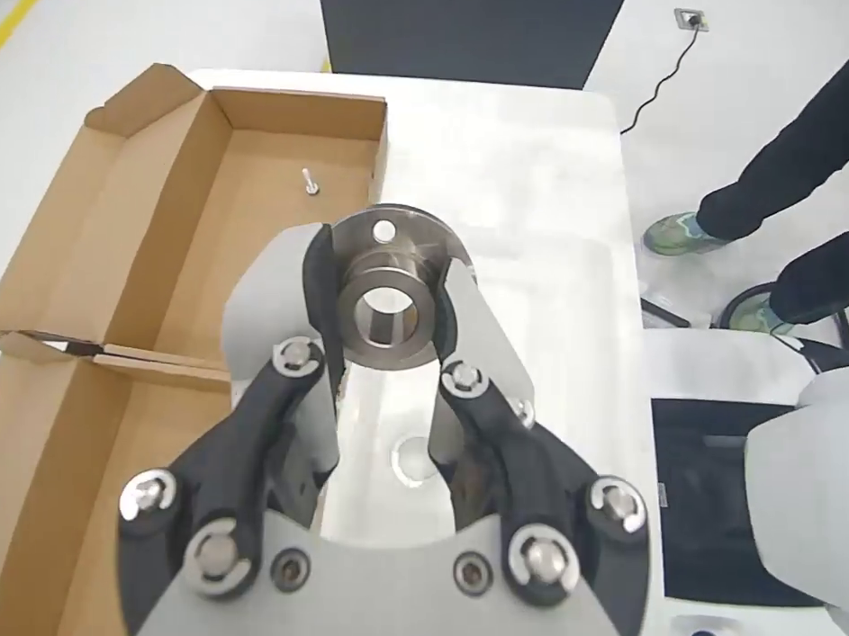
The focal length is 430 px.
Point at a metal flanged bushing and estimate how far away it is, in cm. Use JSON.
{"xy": [392, 254], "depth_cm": 12.4}
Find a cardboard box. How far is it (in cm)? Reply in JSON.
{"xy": [173, 184], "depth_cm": 45.6}
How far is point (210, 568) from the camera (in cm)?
5.7
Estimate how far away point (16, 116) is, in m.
1.520
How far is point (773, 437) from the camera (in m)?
0.388
